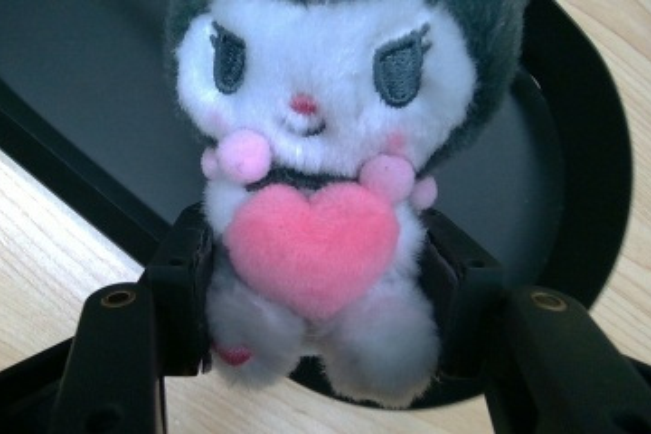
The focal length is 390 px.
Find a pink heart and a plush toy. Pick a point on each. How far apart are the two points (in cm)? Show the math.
Pink heart: at (310, 245), depth ~ 6.0 cm
Plush toy: at (339, 89), depth ~ 6.1 cm
Gap in the image plane ~ 2.4 cm
Depth gap = 6.1 - 6.0 = 0.1 cm
Distance = sqrt(gap in the image plane**2 + depth gap**2) = sqrt(2.4**2 + 0.1**2) = 2.4 cm
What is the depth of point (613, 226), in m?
0.137
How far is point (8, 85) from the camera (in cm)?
15.4
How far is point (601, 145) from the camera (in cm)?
14.0
